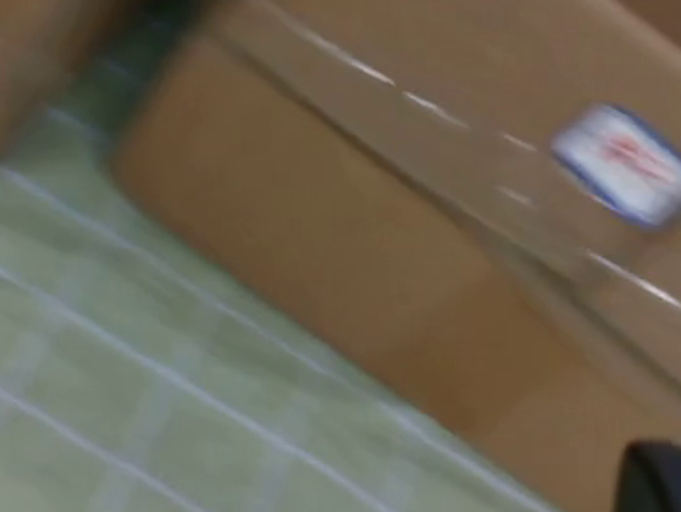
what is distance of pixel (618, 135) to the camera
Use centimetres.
34.0 cm
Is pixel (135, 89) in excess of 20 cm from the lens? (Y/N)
Y
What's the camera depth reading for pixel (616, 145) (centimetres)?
34.2 cm
